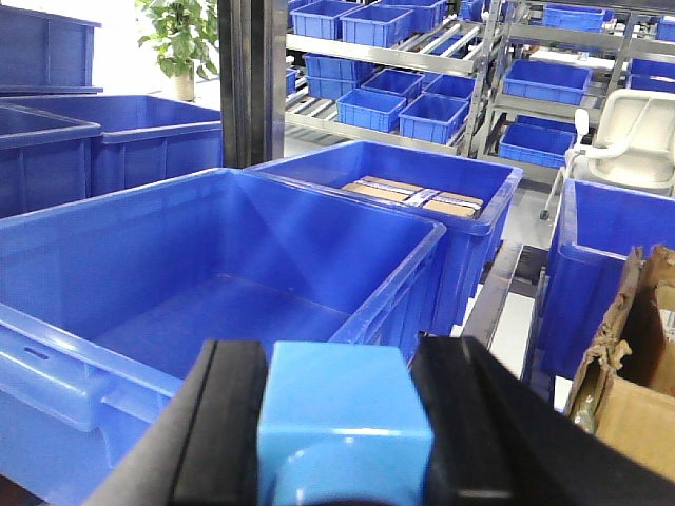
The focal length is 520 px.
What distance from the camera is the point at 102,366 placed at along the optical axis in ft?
0.94

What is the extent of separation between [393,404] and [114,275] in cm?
52.3

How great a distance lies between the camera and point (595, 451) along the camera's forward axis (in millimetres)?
76

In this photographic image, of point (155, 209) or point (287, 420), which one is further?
point (155, 209)

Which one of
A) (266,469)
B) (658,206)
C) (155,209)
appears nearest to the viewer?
(266,469)

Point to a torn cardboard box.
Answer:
(633, 358)

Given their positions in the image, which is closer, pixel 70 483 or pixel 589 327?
pixel 70 483

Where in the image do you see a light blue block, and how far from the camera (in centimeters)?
[343, 416], 8.8 centimeters

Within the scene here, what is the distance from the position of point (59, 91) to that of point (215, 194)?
737 mm

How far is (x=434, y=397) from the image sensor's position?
0.09 meters

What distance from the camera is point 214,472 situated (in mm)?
74

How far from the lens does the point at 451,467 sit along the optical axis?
0.08 m

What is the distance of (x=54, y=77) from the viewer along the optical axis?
46.51 inches

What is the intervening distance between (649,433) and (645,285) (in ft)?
0.70

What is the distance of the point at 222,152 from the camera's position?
3.483 feet

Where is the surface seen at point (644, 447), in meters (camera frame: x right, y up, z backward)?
(0.195, -0.132, -0.331)

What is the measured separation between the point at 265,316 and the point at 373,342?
258 mm

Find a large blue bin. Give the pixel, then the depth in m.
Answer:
(138, 253), 0.583 m

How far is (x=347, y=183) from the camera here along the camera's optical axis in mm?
1082

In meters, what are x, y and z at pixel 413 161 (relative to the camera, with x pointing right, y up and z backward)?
(0.169, 0.158, -1.110)
